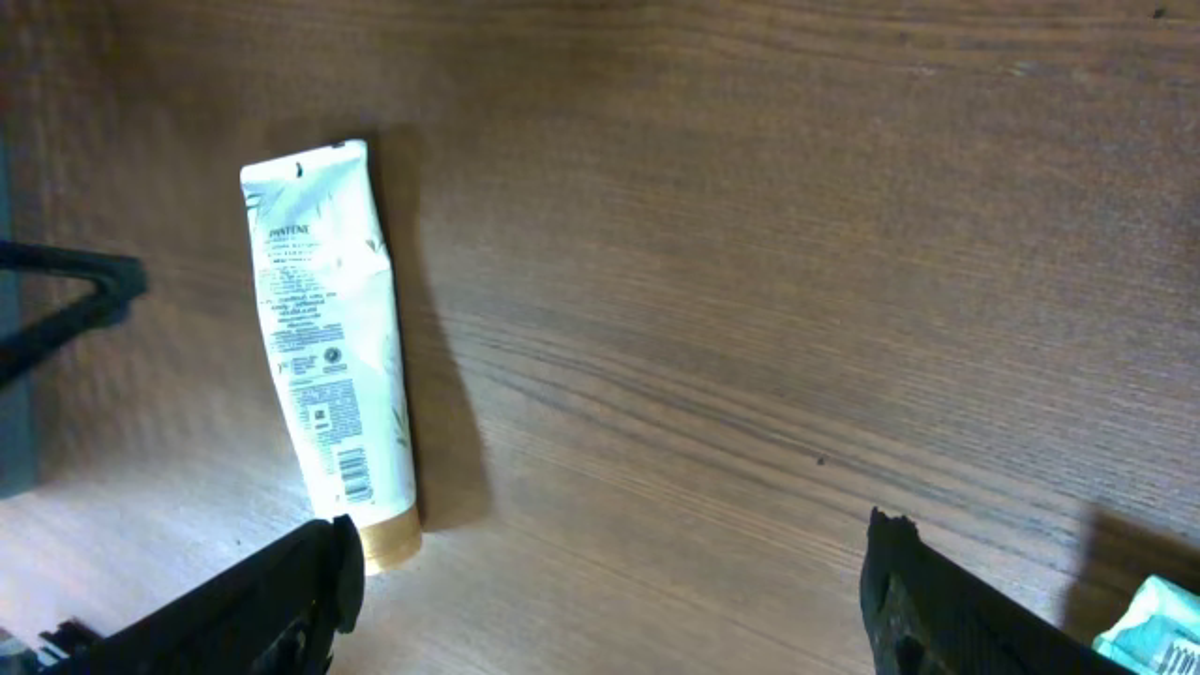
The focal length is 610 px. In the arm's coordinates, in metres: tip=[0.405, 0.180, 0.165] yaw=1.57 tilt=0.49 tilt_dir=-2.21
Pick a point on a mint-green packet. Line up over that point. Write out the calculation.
Mint-green packet: pixel (1152, 640)
Going straight down, the gripper lands at: (759, 365)
Gap right in the image ≈ 0.130 m
Gap up in the image ≈ -0.075 m
Image right, in the arm's axes = (cos(yaw), sin(yaw)) = (cos(1.57), sin(1.57)) = (0.001, 1.000)
Image up, in the arm's axes = (-sin(yaw), cos(yaw)) = (-1.000, 0.001)
Move = gap right · image right + gap up · image up = 0.130 · (0.001, 1.000) + (-0.075) · (-1.000, 0.001) = (0.075, 0.130) m
Goal = tip + move = (0.405, 0.180) + (0.075, 0.130) = (0.480, 0.310) m
Distance to move = √(0.075² + 0.130²) = 0.150 m
Lined up before the move (within 0.02 m)? 0.150 ≥ 0.02, so no
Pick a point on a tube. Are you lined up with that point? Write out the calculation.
Tube: pixel (323, 263)
Going straight down, the gripper lands at: (759, 365)
Gap right in the image ≈ -0.213 m
Gap up in the image ≈ 0.038 m
Image right, in the arm's axes = (cos(yaw), sin(yaw)) = (cos(1.57), sin(1.57)) = (0.001, 1.000)
Image up, in the arm's axes = (-sin(yaw), cos(yaw)) = (-1.000, 0.001)
Move = gap right · image right + gap up · image up = -0.213 · (0.001, 1.000) + 0.038 · (-1.000, 0.001) = (-0.038, -0.213) m
Goal = tip + move = (0.405, 0.180) + (-0.038, -0.213) = (0.367, -0.033) m
Distance to move = √((-0.038)² + (-0.213)²) = 0.216 m
Lined up (within 0.02 m)? 0.216 ≥ 0.02, so no
